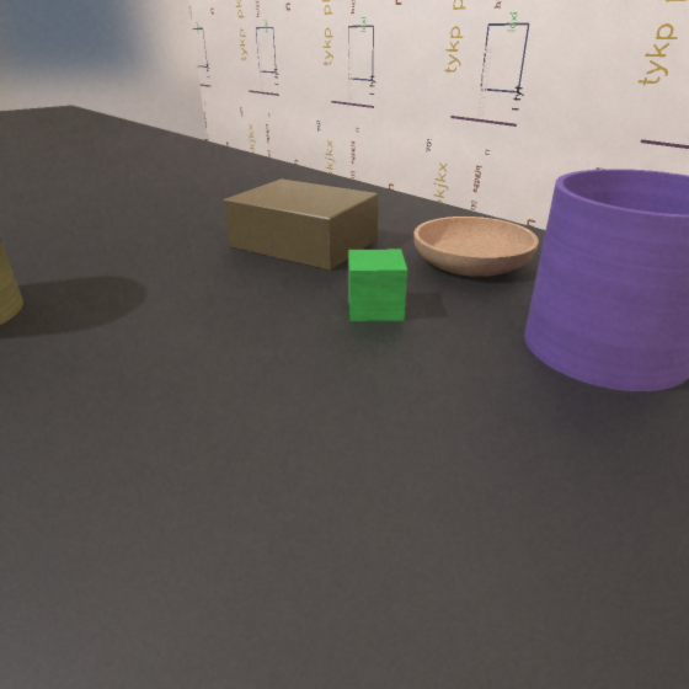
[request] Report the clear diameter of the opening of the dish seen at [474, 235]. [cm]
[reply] Approx. 7.4 cm
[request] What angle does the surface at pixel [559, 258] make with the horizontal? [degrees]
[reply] Approx. 90 degrees
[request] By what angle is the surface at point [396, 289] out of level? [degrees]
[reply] Approx. 90 degrees
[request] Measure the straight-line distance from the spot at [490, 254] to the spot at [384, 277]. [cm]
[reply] Approx. 11.7 cm
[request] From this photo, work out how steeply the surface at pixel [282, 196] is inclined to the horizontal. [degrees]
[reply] Approx. 0 degrees
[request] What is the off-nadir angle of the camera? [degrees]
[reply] Approx. 59 degrees
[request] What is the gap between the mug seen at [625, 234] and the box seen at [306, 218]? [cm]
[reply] Approx. 12.4 cm
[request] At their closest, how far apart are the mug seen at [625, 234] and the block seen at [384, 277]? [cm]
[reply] Approx. 6.2 cm
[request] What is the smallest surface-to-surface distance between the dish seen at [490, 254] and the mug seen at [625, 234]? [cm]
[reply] Approx. 1.8 cm
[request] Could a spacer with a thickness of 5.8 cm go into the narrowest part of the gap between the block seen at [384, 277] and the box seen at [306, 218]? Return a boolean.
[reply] False
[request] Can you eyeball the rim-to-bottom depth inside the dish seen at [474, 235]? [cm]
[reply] Approx. 1.3 cm
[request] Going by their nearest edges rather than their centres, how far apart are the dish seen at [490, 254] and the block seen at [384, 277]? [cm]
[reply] Approx. 3.8 cm
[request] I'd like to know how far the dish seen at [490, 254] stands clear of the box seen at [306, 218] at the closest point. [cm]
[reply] Approx. 3.4 cm
